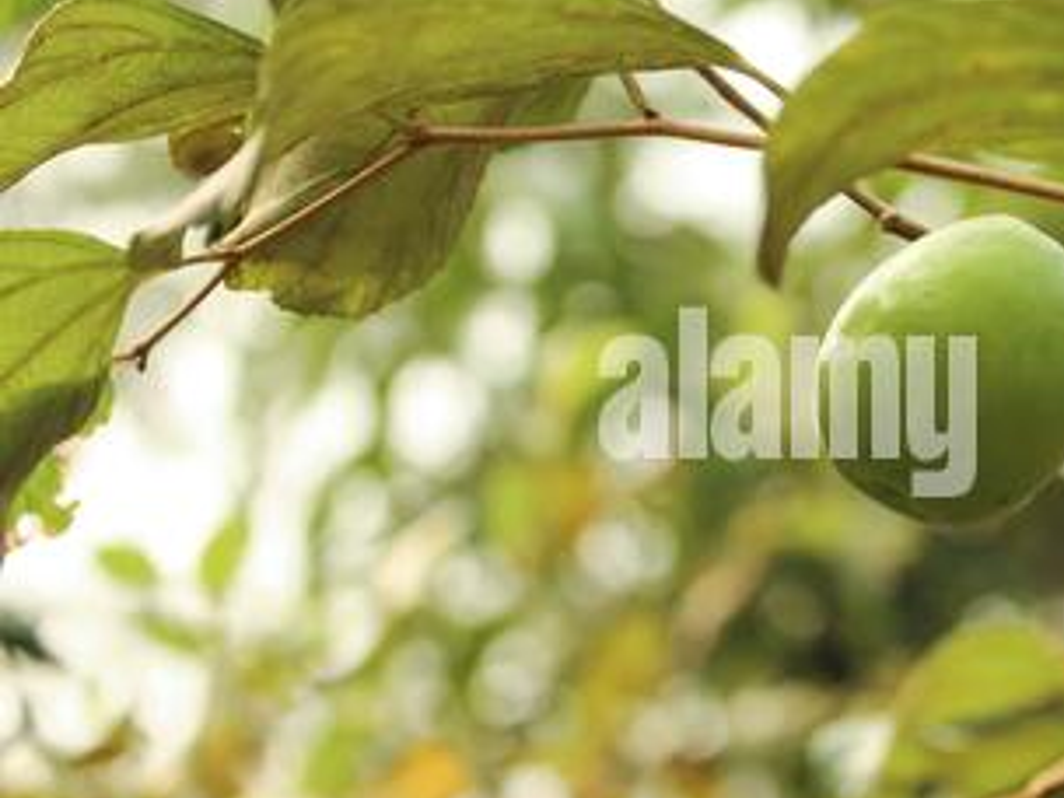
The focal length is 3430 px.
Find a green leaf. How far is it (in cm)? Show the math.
Location: (456, 40)
Endpoints: (264, 64), (726, 47)
Size in the image = √((726 − 264)² + (64 − 47)²) = 462 px
Physical size ≈ 5.2 cm
Distance = focal length × physical size ÷ size in the image = 3430 × 5.2 ÷ 462 = 38.6 cm
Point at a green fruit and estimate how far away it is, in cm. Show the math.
Location: (1009, 362)
Endpoints: (929, 519), (1020, 222)
Size in the image = √((1020 − 929)² + (519 − 222)²) = 311 px
Physical size ≈ 3.6 cm
Distance = focal length × physical size ÷ size in the image = 3430 × 3.6 ÷ 311 = 39.7 cm
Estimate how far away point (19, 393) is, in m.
0.428
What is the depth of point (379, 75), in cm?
38.4
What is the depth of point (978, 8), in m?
0.358
